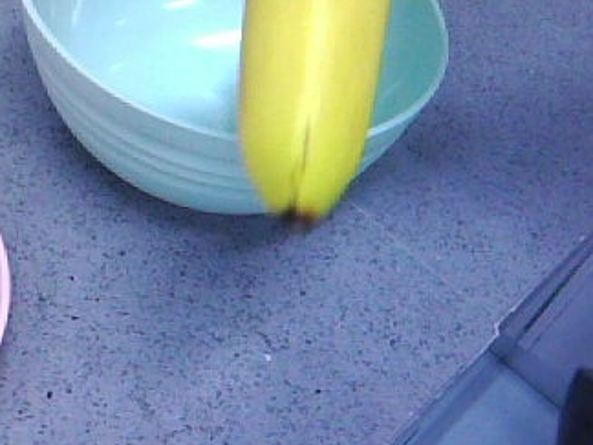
| measured depth of pixel (61, 187) | 0.436 m. |
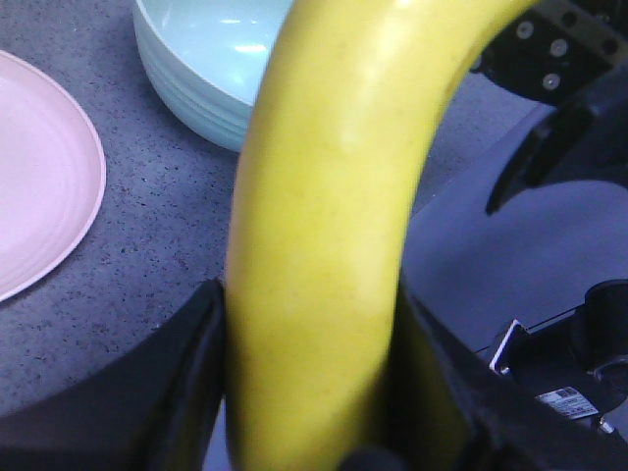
| measured depth of pixel (71, 373) | 0.267 m. |
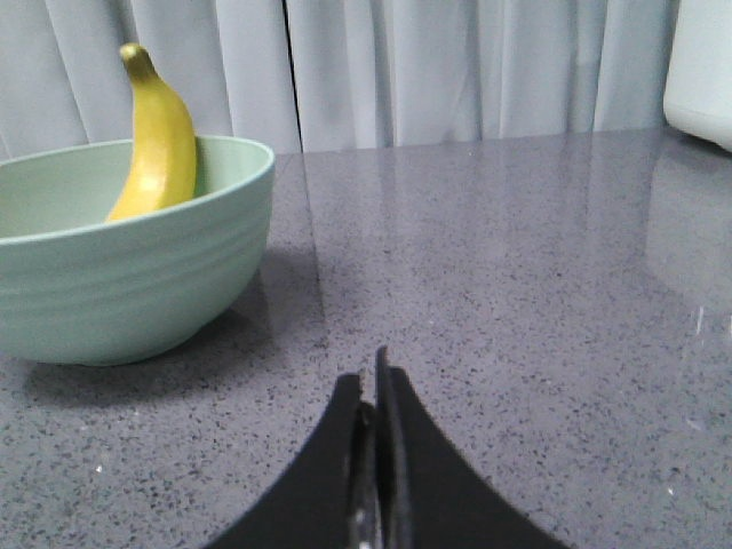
| measured depth of pixel (683, 464) | 0.216 m. |
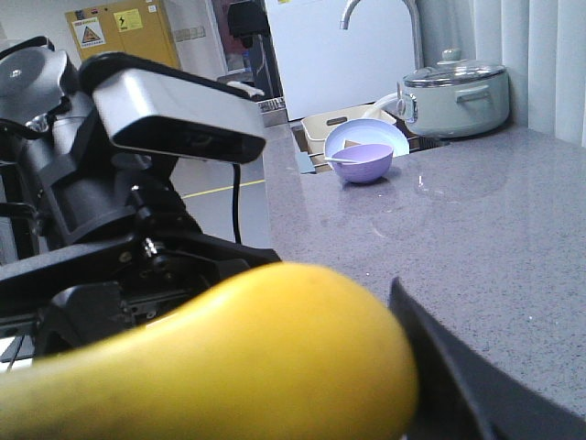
| measured depth of pixel (191, 242) | 0.195 m. |
